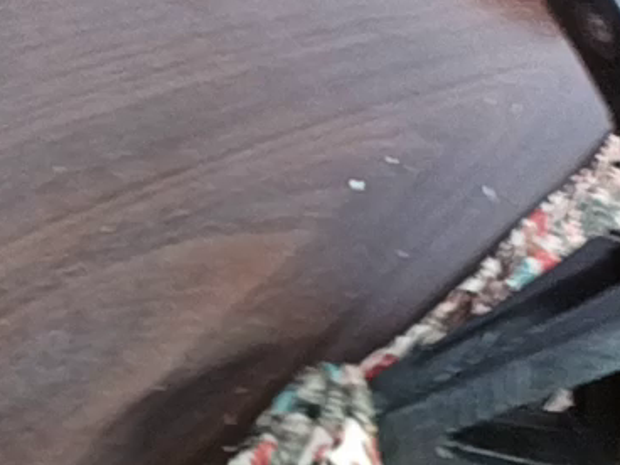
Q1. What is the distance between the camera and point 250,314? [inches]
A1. It's roughly 5.5 inches from the lens.

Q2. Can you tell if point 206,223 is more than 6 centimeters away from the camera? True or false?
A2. True.

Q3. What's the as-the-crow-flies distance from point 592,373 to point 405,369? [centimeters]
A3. Straight line: 4.6 centimeters.

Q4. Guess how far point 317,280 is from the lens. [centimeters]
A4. About 15.6 centimeters.

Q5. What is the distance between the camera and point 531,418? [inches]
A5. It's roughly 5.3 inches from the lens.

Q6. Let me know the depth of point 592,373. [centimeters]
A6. Maybe 9.9 centimeters.

